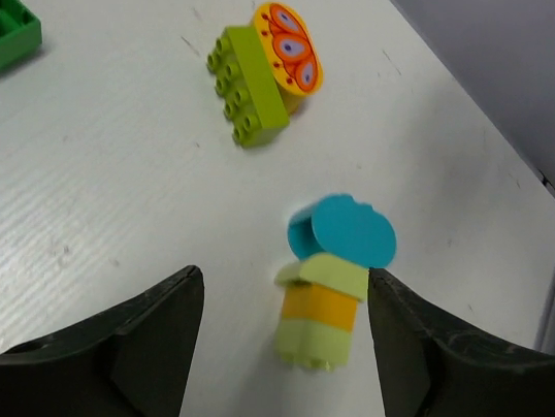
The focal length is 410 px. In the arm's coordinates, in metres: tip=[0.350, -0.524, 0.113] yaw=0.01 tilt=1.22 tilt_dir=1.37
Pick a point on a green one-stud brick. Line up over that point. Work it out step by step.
Green one-stud brick: pixel (9, 35)
Where the gripper would land: (207, 299)
Error right in the picture ≈ -0.108 m
Error up in the picture ≈ 0.109 m
Picture right, in the arm's axes = (cos(yaw), sin(yaw)) = (cos(0.01), sin(0.01)) = (1.000, 0.010)
Picture up, in the arm's axes = (-sin(yaw), cos(yaw)) = (-0.010, 1.000)
Move = error right × picture right + error up × picture up = -0.108 × (1.000, 0.010) + 0.109 × (-0.010, 1.000) = (-0.109, 0.108) m
Goal = tip + move = (0.350, -0.524) + (-0.109, 0.108) = (0.241, -0.416) m
Length of the move = √((-0.109)² + 0.108²) = 0.153 m
Lined up before the move (within 0.02 m)? 0.153 ≥ 0.02, so no
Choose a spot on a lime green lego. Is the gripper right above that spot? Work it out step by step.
Lime green lego: pixel (246, 85)
Where the gripper would land: (207, 299)
Error right in the picture ≈ 0.004 m
Error up in the picture ≈ 0.118 m
Picture right, in the arm's axes = (cos(yaw), sin(yaw)) = (cos(0.01), sin(0.01)) = (1.000, 0.010)
Picture up, in the arm's axes = (-sin(yaw), cos(yaw)) = (-0.010, 1.000)
Move = error right × picture right + error up × picture up = 0.004 × (1.000, 0.010) + 0.118 × (-0.010, 1.000) = (0.003, 0.118) m
Goal = tip + move = (0.350, -0.524) + (0.003, 0.118) = (0.353, -0.406) m
Length of the move = √(0.003² + 0.118²) = 0.118 m
Lined up (within 0.02 m)? 0.118 ≥ 0.02, so no
